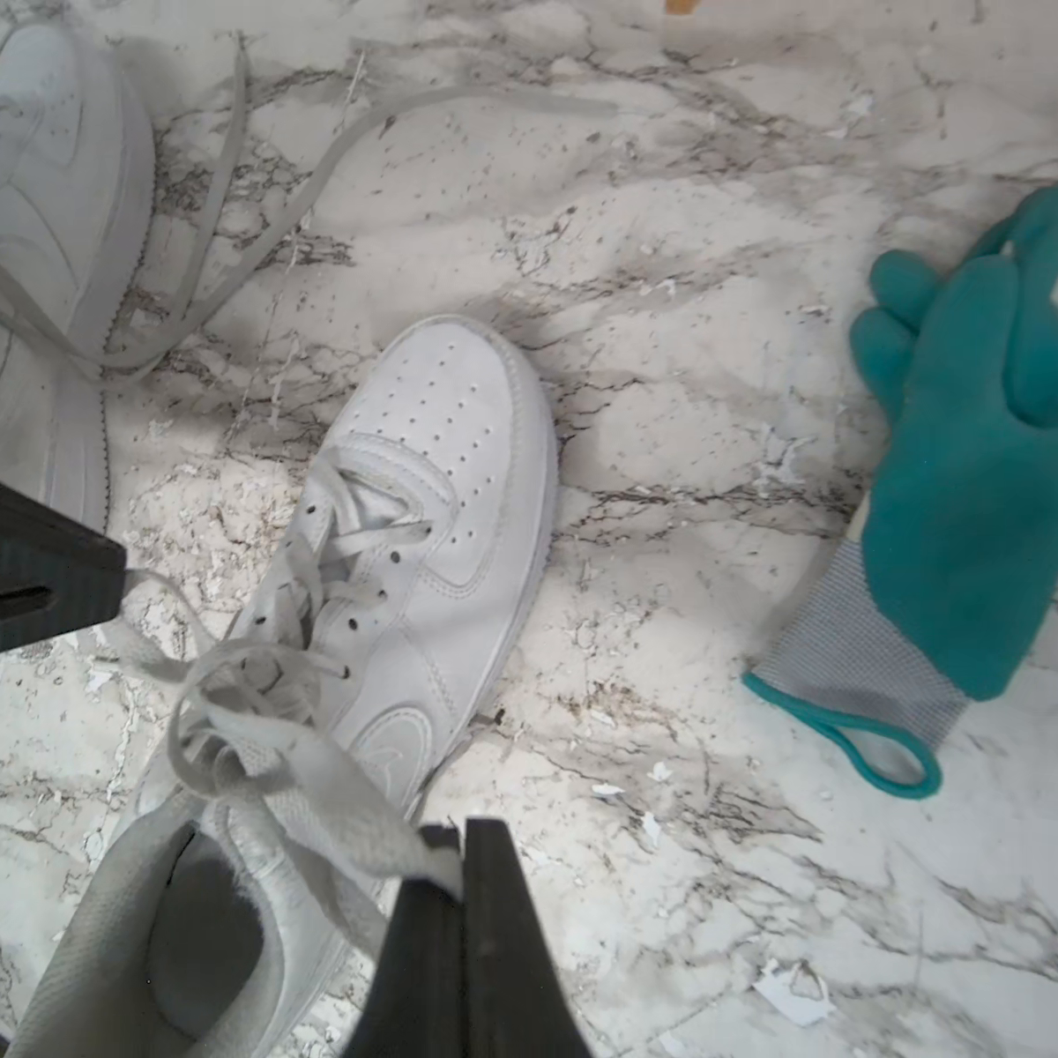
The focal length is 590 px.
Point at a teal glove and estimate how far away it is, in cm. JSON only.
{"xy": [913, 629], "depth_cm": 21.4}
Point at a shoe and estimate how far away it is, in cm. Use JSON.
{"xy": [26, 207], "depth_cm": 25.9}
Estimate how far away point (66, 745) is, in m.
0.286
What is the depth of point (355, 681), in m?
0.184
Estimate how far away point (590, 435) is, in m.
0.261
